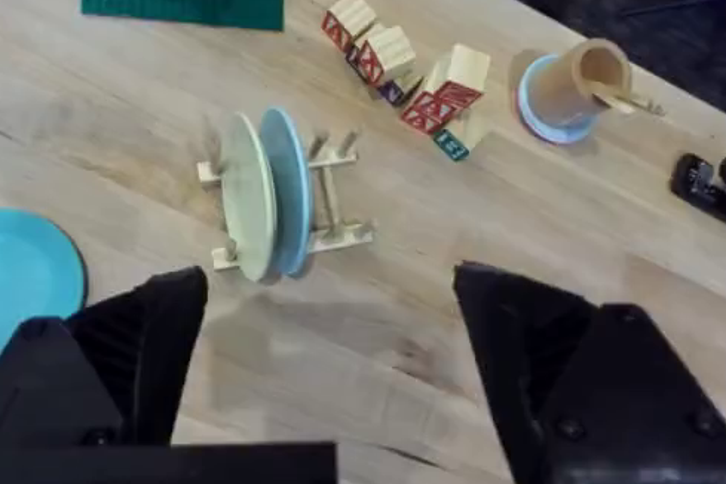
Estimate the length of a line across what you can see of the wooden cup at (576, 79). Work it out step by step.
Real size: about 5.4 cm
Edges: (562, 56), (598, 113)
Size in the image = sqrt((598 - 562)^2 + (113 - 56)^2) = 67 px
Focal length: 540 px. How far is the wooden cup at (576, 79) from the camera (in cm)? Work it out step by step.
Depth = focal length * real size / size in the image = 540 * 5.4 / 67 = 43.5 cm
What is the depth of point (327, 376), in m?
0.43
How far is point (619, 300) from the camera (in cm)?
48.8
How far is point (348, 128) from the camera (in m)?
0.46
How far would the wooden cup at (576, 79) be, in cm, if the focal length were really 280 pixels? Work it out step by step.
Depth = focal length * real size / size in the image = 280 * 5.4 / 67 = 22.6 cm
